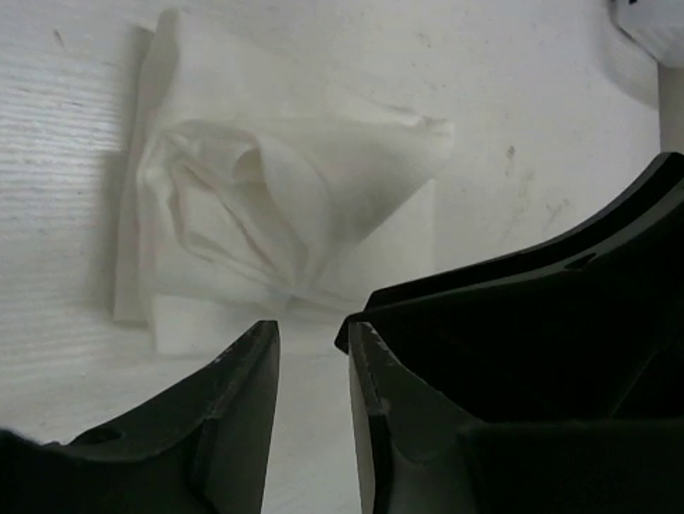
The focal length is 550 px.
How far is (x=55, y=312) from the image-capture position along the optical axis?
0.561 feet

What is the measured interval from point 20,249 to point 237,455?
113 millimetres

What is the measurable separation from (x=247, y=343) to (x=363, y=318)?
5.4cm

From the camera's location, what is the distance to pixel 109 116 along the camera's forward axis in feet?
0.608

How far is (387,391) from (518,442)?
0.061 metres

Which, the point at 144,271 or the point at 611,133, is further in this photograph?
the point at 611,133

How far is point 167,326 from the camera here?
19.8 cm

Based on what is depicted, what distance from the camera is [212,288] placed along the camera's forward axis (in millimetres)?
206

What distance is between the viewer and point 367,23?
28.4 centimetres

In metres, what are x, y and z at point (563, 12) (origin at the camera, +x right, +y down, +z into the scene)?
(0.184, -0.204, 0.465)

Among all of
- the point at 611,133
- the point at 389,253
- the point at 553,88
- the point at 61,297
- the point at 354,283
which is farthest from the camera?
the point at 611,133

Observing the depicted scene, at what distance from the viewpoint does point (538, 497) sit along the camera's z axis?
0.031 metres

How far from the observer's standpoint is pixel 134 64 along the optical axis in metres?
0.193

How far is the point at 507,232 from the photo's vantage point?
0.386m

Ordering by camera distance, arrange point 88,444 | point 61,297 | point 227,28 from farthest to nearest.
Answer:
point 227,28 > point 61,297 > point 88,444

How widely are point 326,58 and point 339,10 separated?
27 millimetres

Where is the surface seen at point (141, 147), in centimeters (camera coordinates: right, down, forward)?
(-6.9, -3.8, 18.9)

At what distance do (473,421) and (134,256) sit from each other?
0.145 metres

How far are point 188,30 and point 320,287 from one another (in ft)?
0.387

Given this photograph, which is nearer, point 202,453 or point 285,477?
point 202,453

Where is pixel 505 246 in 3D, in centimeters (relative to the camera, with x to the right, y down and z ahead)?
(11.3, -0.7, 38.4)

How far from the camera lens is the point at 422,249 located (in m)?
0.313

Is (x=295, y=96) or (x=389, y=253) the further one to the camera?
(x=389, y=253)
